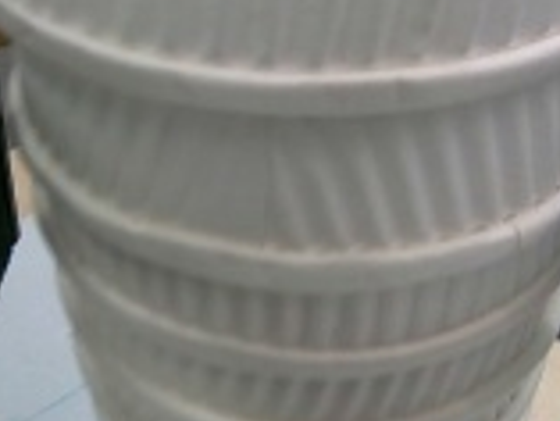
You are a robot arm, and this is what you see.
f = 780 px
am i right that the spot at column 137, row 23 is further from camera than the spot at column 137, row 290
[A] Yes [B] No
B
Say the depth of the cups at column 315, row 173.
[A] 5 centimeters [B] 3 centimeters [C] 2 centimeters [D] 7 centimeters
D
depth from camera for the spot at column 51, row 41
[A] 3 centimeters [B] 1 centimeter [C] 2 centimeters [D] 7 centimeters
D
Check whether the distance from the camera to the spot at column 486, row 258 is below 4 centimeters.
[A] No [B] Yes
A
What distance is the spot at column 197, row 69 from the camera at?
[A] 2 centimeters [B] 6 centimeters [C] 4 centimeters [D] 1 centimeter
B
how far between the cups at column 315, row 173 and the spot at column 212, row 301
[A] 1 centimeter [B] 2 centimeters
B
